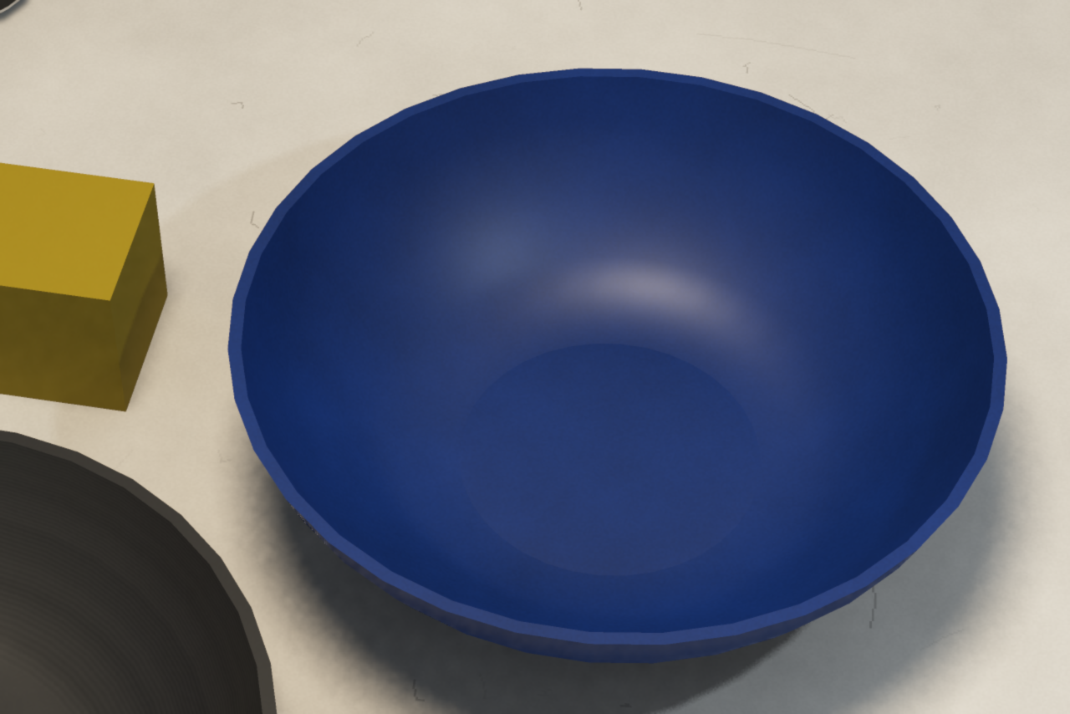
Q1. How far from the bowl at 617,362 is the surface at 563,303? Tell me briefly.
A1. Around 0.022 m, point to point.

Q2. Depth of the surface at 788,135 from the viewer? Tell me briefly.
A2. The depth is 0.661 m.

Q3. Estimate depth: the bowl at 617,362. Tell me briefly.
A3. The camera is 0.663 m from the bowl at 617,362.

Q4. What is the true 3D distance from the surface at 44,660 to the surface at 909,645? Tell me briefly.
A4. I'd say 0.195 m.

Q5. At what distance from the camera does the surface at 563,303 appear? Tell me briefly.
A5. It's 0.673 m away.

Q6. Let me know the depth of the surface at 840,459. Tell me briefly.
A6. It's 0.636 m away.

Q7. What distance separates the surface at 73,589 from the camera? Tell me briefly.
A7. Close to 0.600 m.

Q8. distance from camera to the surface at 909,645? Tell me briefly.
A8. About 0.612 m.

